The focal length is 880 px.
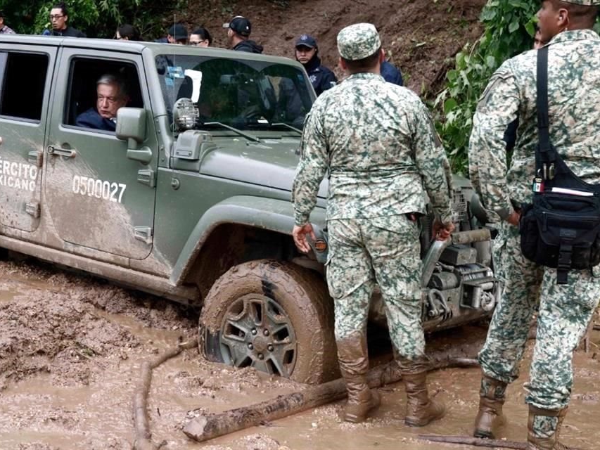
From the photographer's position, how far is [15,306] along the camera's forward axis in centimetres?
554

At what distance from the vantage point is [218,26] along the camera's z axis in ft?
41.5

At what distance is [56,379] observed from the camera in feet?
15.3

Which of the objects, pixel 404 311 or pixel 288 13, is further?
pixel 288 13

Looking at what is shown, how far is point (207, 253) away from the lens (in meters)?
5.04

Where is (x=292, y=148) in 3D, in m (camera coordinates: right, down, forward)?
(-0.05, -0.46, 5.23)

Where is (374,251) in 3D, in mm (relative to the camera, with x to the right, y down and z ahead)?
(342, 121, 4055)

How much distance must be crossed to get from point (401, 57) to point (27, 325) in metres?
6.13

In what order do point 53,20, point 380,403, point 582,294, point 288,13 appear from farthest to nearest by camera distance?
point 288,13 → point 53,20 → point 380,403 → point 582,294

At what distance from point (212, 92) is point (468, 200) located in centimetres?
168

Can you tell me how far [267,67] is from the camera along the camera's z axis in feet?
19.0

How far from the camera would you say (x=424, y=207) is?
13.4 feet

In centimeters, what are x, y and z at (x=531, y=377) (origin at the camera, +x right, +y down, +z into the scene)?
(97, 64, 370)

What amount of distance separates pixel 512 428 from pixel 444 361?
0.88m

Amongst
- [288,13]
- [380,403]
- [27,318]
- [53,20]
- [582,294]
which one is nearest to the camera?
[582,294]

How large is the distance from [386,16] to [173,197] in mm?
6970

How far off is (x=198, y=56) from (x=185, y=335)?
5.65 ft

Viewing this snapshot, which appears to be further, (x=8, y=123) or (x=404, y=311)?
(x=8, y=123)

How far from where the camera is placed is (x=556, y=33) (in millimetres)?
3538

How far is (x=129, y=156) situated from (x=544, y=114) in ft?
8.46

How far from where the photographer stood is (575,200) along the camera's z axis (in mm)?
3475

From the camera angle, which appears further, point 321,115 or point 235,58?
point 235,58

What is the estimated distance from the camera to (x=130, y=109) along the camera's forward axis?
501 cm
